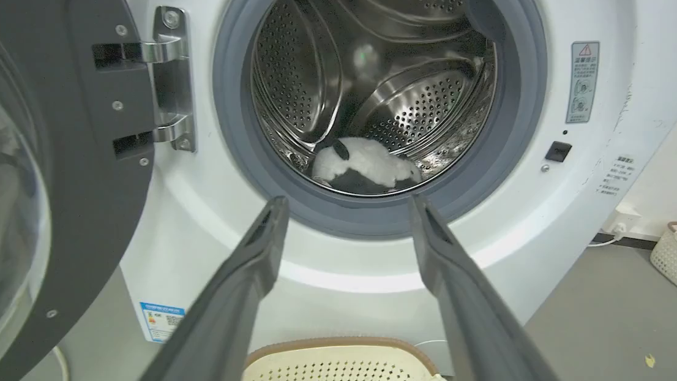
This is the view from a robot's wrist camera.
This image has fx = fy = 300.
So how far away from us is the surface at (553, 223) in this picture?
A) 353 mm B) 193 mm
A
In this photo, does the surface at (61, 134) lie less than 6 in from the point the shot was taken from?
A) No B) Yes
A
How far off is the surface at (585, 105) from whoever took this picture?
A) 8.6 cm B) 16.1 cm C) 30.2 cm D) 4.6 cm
C
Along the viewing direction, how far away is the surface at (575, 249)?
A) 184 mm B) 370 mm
B
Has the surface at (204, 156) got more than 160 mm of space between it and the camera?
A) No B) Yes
B
